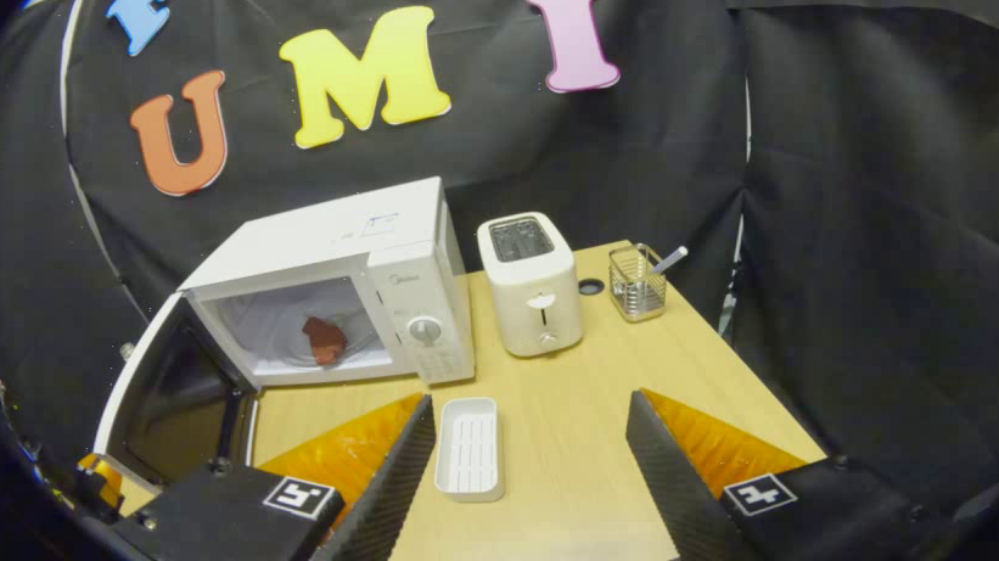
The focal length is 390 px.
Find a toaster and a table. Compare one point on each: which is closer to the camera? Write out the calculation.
Toaster: pixel (532, 281), depth ≈ 50.1 cm
Table: pixel (572, 520), depth ≈ 31.1 cm
Compare the depths: 31.1 < 50.1
Answer: table
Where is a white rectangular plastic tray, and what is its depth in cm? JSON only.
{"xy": [469, 446], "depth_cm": 42.0}
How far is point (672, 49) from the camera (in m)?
0.762
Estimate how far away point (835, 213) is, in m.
0.626
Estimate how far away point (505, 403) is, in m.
0.488
